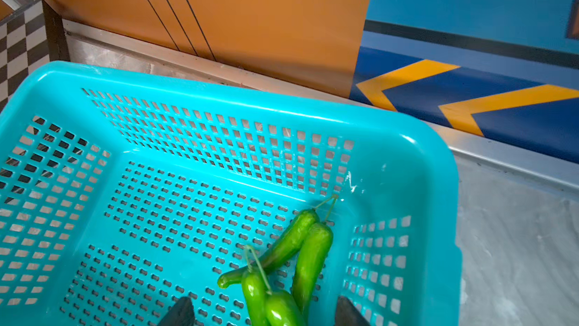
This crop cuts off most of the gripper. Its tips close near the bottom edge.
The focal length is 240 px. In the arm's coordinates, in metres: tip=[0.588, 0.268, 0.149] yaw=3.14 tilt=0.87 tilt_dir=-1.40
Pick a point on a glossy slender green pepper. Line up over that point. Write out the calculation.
Glossy slender green pepper: pixel (284, 316)
Going straight down, the gripper lands at: (288, 295)
Offset right in the image ≈ -0.003 m
Offset up in the image ≈ -0.013 m
Image right, in the arm's axes = (cos(yaw), sin(yaw)) = (cos(3.14), sin(3.14)) = (-1.000, 0.002)
Image up, in the arm's axes = (-sin(yaw), cos(yaw)) = (-0.002, -1.000)
Move = offset right * image right + offset up * image up = -0.003 * (-1.000, 0.002) + (-0.013) * (-0.002, -1.000) = (0.003, 0.013) m
Target = tip + move = (0.588, 0.268) + (0.003, 0.013) = (0.591, 0.281) m
Length of the move = sqrt(0.003^2 + 0.013^2) = 0.013 m
Lined up before moving (within 0.02 m)? 0.013 < 0.02, so yes
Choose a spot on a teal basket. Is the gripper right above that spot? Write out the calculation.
Teal basket: pixel (114, 191)
Going straight down, the gripper lands at: (288, 295)
Offset right in the image ≈ -0.210 m
Offset up in the image ≈ 0.100 m
Image right, in the arm's axes = (cos(yaw), sin(yaw)) = (cos(3.14), sin(3.14)) = (-1.000, 0.002)
Image up, in the arm's axes = (-sin(yaw), cos(yaw)) = (-0.002, -1.000)
Move = offset right * image right + offset up * image up = -0.210 * (-1.000, 0.002) + 0.100 * (-0.002, -1.000) = (0.210, -0.100) m
Target = tip + move = (0.588, 0.268) + (0.210, -0.100) = (0.798, 0.168) m
Length of the move = sqrt(0.210^2 + (-0.100)^2) = 0.233 m
Lined up (within 0.02 m)? 0.233 >= 0.02, so no
